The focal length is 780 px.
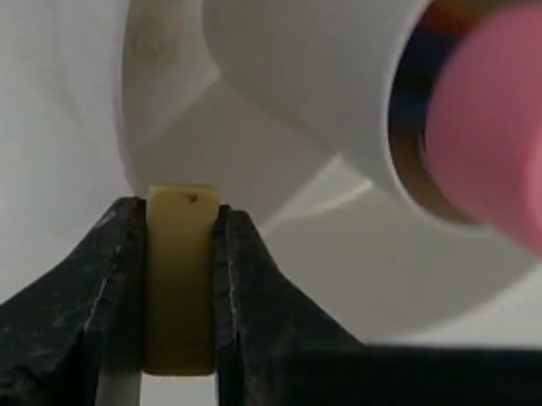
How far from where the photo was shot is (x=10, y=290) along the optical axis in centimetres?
25.5

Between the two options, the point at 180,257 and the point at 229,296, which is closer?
the point at 229,296

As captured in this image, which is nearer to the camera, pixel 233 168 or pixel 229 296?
pixel 229 296

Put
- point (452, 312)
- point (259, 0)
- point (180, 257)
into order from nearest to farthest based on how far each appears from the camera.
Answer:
point (180, 257), point (259, 0), point (452, 312)

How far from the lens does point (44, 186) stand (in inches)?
9.62

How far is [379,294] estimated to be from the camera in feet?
0.71

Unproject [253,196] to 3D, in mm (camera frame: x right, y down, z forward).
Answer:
(-4, -2, 180)

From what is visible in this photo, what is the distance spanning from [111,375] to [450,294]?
0.14m

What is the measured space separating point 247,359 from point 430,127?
7.8 cm

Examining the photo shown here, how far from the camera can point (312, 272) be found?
0.734ft

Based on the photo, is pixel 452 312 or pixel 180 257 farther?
pixel 452 312

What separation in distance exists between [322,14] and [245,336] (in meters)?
0.09

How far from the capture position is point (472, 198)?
141mm

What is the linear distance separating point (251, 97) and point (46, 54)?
2.68 inches

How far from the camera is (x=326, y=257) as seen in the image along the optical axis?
0.23m

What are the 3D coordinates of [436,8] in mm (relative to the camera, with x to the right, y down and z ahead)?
(33, -39, 157)

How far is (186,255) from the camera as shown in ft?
0.44

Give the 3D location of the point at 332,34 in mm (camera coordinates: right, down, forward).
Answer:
(12, -34, 156)

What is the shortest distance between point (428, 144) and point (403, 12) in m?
0.03

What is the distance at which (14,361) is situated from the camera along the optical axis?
0.247ft

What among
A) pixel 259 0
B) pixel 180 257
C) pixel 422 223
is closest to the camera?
pixel 180 257

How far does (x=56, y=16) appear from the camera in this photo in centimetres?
22.2

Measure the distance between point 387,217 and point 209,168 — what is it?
0.07 meters
